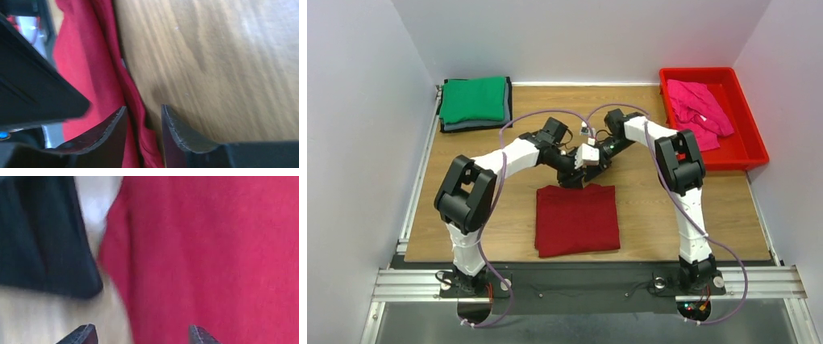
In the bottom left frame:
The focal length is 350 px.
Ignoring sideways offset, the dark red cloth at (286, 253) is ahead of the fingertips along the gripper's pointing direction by 5.7 centimeters.
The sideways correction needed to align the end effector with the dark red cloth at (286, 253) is 7.9 centimeters to the right.
